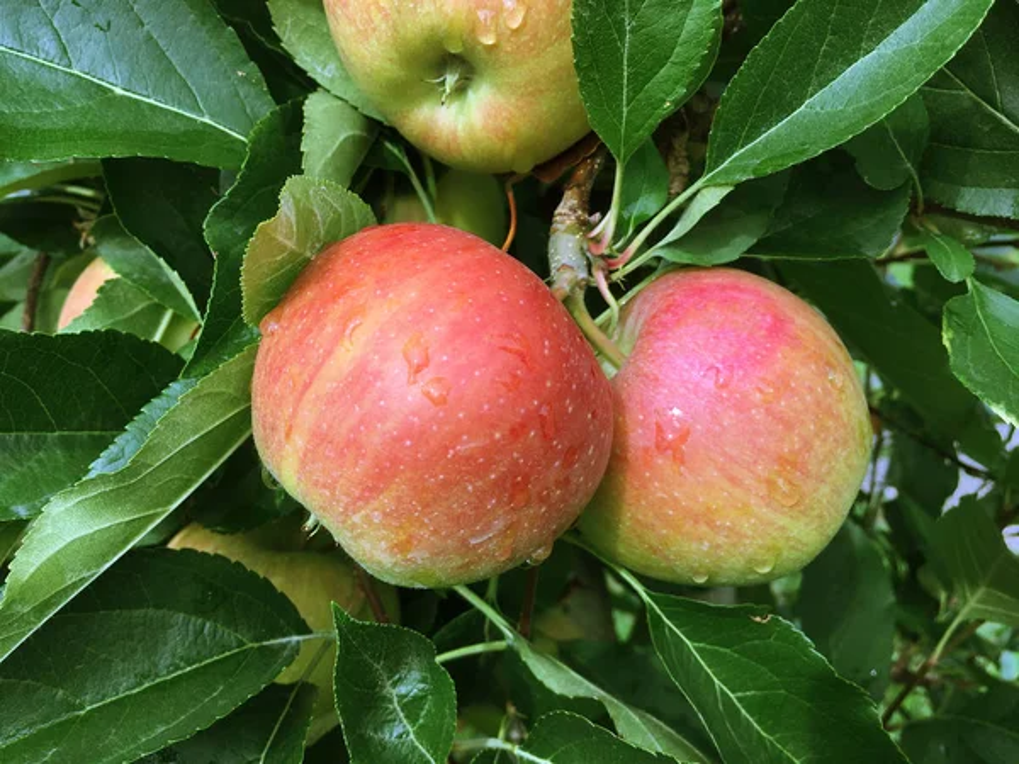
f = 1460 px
From where the camera sits, does the green leaf near <242, 230> lie nearer than the brown twig near <926, 671>?
Answer:
yep
From where the camera sits, does the apple near <428, 406> lie nearer than pixel <1013, 503>?
Answer:
yep
From where the camera sits, does the green apple near <301, 589> lie nearer than pixel <822, 471>?
Answer:
nope
What's the camera's distance to pixel <19, 117>?
Answer:
about 31.7 centimeters
